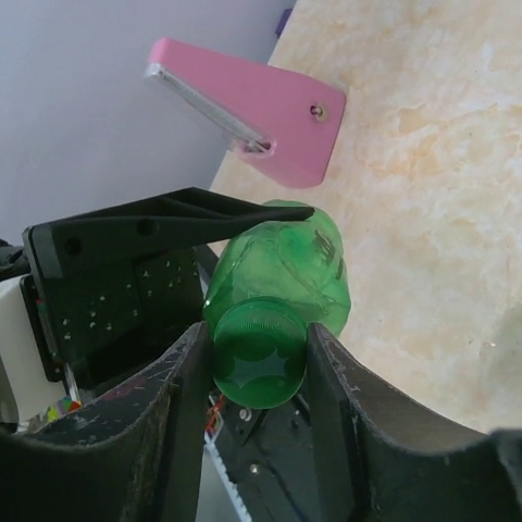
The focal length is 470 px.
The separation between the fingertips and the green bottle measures 3 centimeters.
